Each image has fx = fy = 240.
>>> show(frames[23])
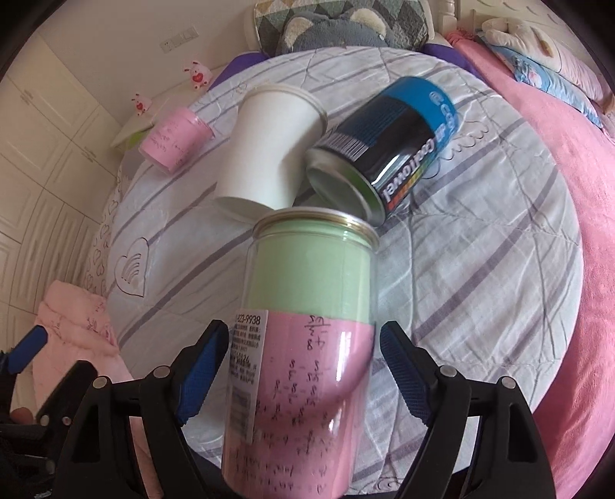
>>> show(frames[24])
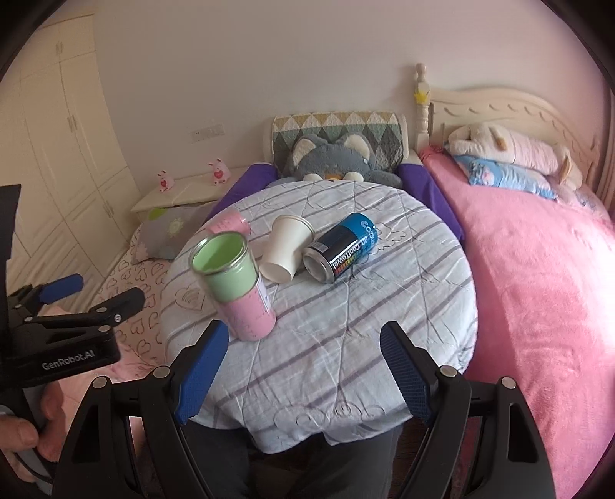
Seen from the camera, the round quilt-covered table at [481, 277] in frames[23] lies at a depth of 12 cm.
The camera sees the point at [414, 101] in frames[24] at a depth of 95 cm.
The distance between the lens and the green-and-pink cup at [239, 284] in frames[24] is 23 cm.
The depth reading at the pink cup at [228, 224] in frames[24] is 41 cm.
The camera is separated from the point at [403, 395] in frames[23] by 8 cm.
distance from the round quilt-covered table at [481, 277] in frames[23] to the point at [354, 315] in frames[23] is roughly 10 cm
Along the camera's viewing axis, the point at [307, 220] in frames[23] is 10 cm out.
